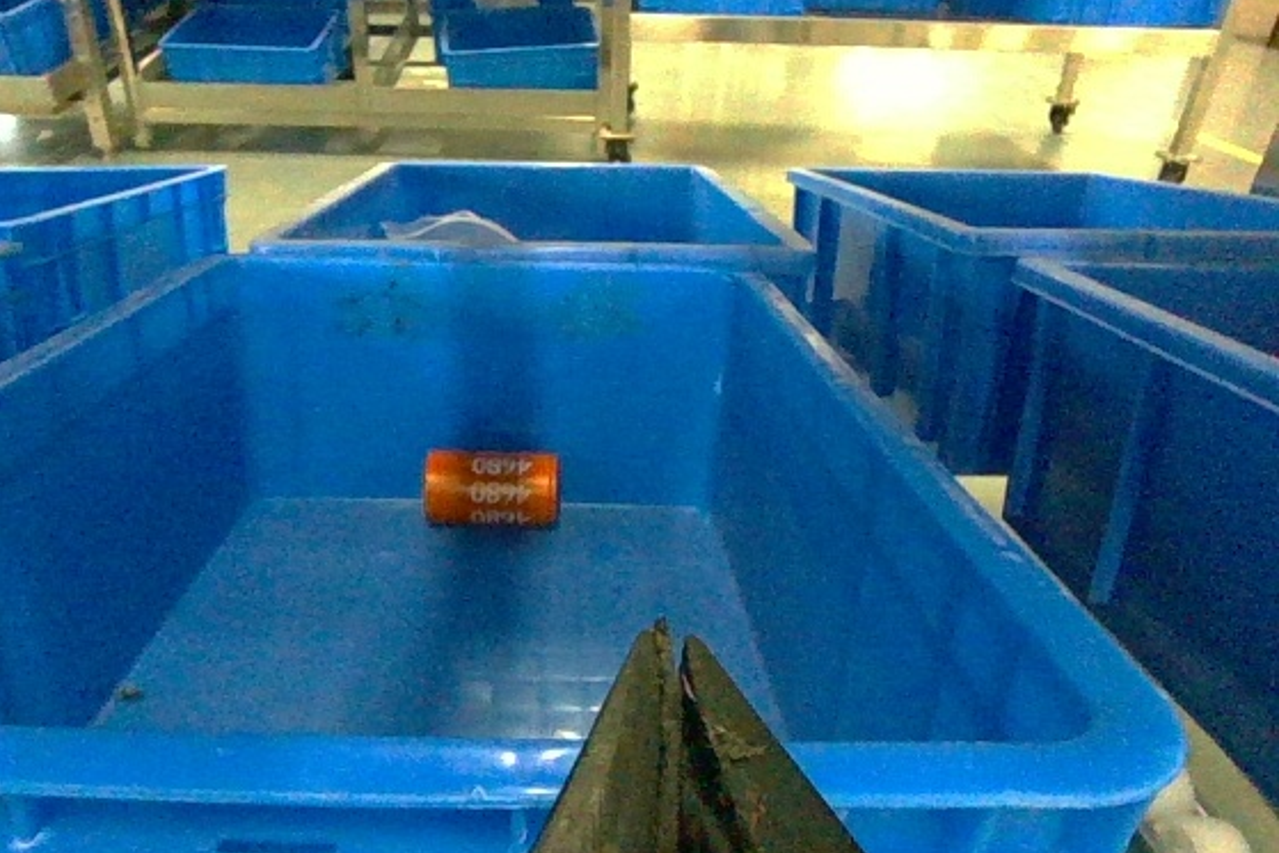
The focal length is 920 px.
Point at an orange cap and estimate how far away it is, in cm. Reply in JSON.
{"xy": [495, 490], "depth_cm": 54.4}
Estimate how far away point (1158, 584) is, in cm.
44.1
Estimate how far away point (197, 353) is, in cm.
49.2
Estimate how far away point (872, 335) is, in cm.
75.3
